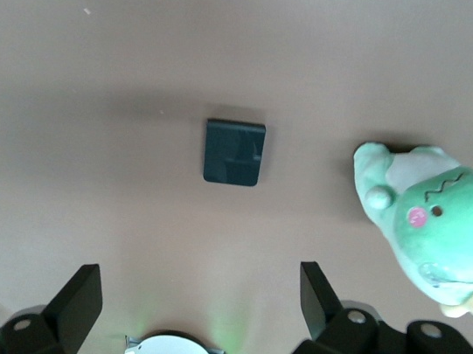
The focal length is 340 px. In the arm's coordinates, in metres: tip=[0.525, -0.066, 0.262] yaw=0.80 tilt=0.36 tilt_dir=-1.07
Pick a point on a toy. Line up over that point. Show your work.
Toy: pixel (435, 227)
Spot straight below the gripper: (236, 97)
Error right in the image ≈ 0.171 m
Error up in the image ≈ -0.053 m
Image right, in the arm's axes = (cos(yaw), sin(yaw)) = (cos(0.80), sin(0.80)) = (0.697, 0.717)
Image up, in the arm's axes = (-sin(yaw), cos(yaw)) = (-0.717, 0.697)
Move = error right · image right + error up · image up = 0.171 · (0.697, 0.717) + (-0.053) · (-0.717, 0.697) = (0.157, 0.086) m
New position = tip + move = (0.525, -0.066) + (0.157, 0.086) = (0.682, 0.020) m
Distance to move = √(0.157² + 0.086²) = 0.179 m
Lined up before moving (within 0.02 m)? 0.179 ≥ 0.02, so no
